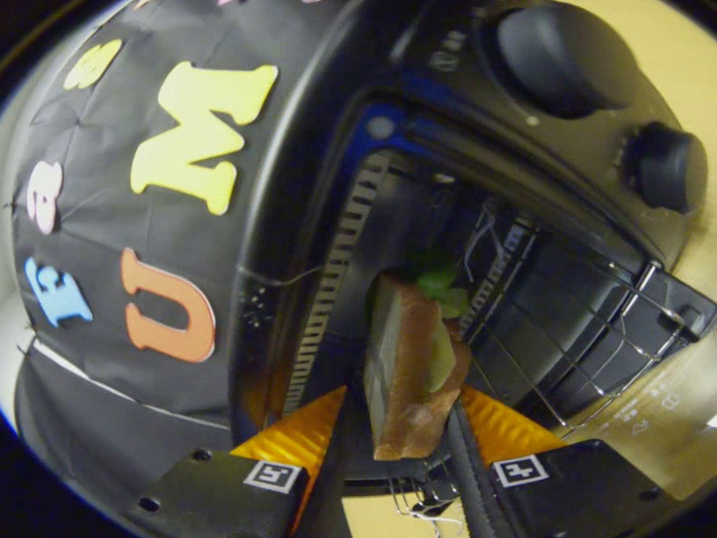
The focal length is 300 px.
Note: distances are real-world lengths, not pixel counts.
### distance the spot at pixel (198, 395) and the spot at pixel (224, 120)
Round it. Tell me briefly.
Around 80 centimeters, point to point.

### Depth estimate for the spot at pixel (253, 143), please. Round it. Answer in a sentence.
Its depth is about 49 centimeters.

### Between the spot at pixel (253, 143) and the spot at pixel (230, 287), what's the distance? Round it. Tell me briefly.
approx 33 centimeters

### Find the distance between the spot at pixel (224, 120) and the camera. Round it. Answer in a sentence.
The depth is 48 centimeters.

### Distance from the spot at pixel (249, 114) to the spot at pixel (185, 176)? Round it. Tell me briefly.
Around 19 centimeters.

